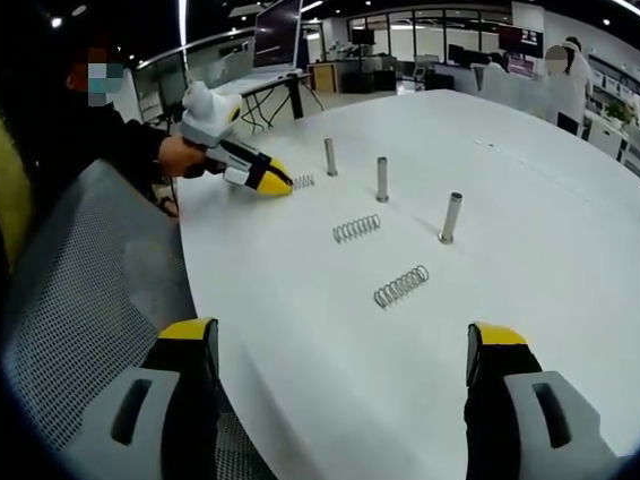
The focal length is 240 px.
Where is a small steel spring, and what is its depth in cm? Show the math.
Position in the image: (368, 224)
Endpoints: (333, 236), (379, 220)
Apparent size = √((379 − 333)² + (236 − 220)²) = 49 px
Actual size ≈ 5.7 cm
Depth = focal length × actual size ÷ apparent size = 240 × 5.7 ÷ 49 = 27.9 cm
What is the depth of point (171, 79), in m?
3.77
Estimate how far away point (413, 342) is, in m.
0.16
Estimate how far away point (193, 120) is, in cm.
24.1
